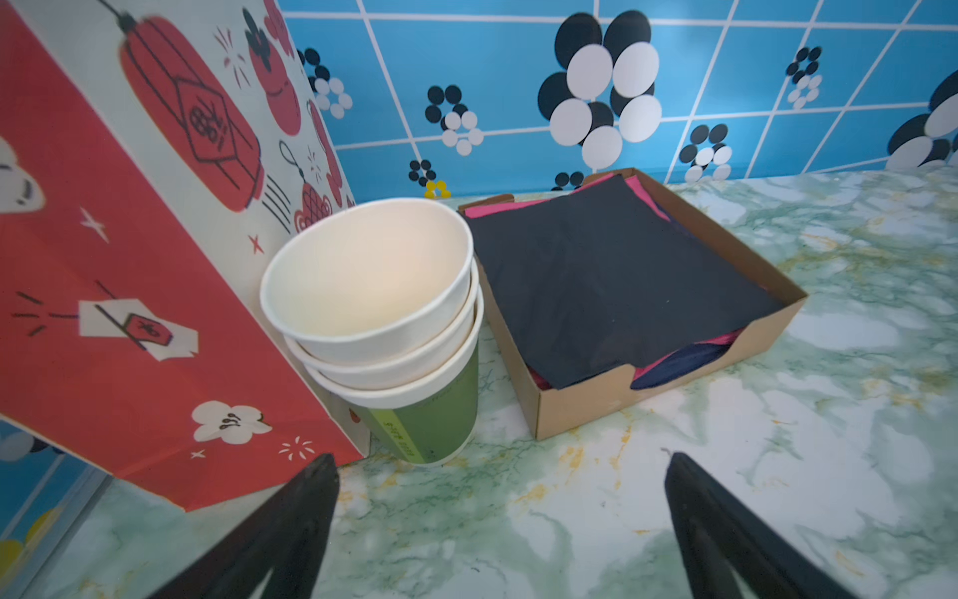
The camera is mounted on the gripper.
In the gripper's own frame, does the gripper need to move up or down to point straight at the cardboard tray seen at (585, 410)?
Move the gripper down.
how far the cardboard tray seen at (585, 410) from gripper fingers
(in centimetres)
14.2 centimetres from the fingertips.
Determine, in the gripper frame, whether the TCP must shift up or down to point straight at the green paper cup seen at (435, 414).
You'd move down.
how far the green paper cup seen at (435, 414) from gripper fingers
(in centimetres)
7.9 centimetres from the fingertips.
